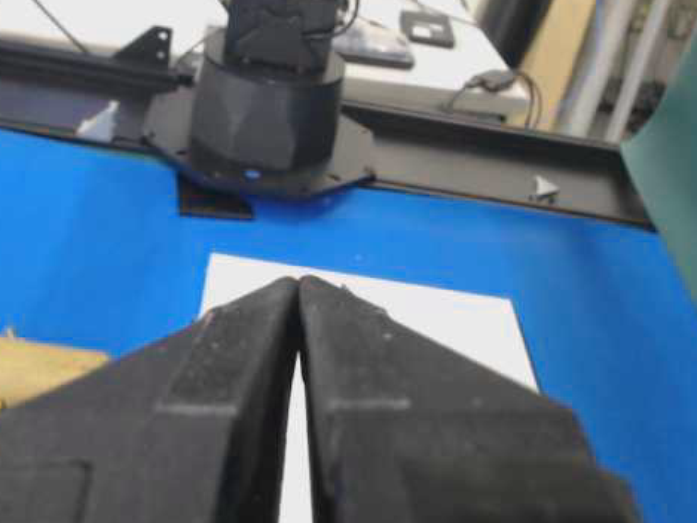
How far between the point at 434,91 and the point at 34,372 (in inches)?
28.95

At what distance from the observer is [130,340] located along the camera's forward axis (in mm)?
584

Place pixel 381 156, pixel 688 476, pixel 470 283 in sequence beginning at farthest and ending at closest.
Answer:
pixel 381 156
pixel 470 283
pixel 688 476

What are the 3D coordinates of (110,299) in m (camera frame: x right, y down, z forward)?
(-0.152, 0.024, 0.614)

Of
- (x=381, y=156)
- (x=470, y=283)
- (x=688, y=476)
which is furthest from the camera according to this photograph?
(x=381, y=156)

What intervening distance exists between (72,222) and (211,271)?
0.360 feet

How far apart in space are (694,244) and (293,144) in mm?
318

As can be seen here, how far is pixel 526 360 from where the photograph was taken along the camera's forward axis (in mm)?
647

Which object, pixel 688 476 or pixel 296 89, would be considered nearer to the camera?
pixel 688 476

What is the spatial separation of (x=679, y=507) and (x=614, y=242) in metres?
0.30

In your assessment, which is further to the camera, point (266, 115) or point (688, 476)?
point (266, 115)

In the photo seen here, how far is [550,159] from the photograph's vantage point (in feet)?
3.15

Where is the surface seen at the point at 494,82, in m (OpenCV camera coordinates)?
(0.172, -0.212, 1.153)

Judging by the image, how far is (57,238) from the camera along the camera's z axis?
2.164 ft

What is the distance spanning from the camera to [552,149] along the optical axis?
0.96 metres

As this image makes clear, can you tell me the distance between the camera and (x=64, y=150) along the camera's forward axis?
77.2cm

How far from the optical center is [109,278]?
63.1 cm

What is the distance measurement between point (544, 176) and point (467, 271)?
0.24 m

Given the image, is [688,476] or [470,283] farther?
[470,283]

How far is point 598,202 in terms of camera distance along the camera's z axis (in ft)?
2.95

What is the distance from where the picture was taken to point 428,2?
141.9cm

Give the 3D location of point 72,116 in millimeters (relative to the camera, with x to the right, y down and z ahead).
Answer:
(-244, -128, 843)

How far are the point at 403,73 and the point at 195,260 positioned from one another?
0.56 meters
